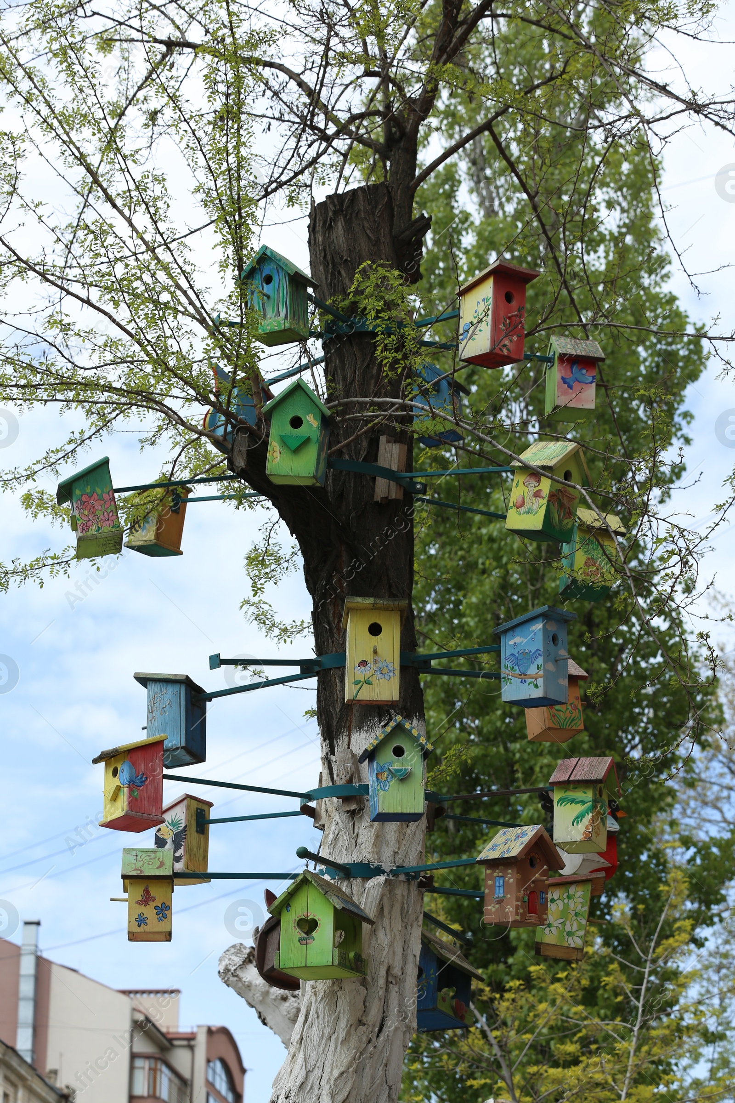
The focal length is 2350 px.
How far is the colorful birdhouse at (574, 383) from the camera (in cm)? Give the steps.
Opposite edges: (572, 337), (572, 421)
True size ≈ 34.9 cm
Size in the image = 421 − 337 = 84 px
Distance from the camera = focal length × true size ÷ size in the image = 2350 × 34.9 ÷ 84 = 976.4 cm
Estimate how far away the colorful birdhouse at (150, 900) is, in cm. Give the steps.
Opposite edges: (147, 848), (147, 941)
True size ≈ 35.9 cm
Size in the image = 941 − 848 = 93 px
Distance from the camera = focal length × true size ÷ size in the image = 2350 × 35.9 ÷ 93 = 907.2 cm
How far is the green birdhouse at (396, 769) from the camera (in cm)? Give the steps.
Opposite edges: (396, 716), (396, 821)
True size ≈ 38.3 cm
Size in the image = 821 − 716 = 105 px
Distance from the camera = focal length × true size ÷ size in the image = 2350 × 38.3 ÷ 105 = 857.2 cm
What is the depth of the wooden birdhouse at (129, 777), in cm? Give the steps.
Opposite edges: (130, 742), (129, 831)
True size ≈ 33.2 cm
Size in the image = √((130 − 129)² + (831 − 742)²) = 89 px
Distance from the camera = focal length × true size ÷ size in the image = 2350 × 33.2 ÷ 89 = 876.6 cm
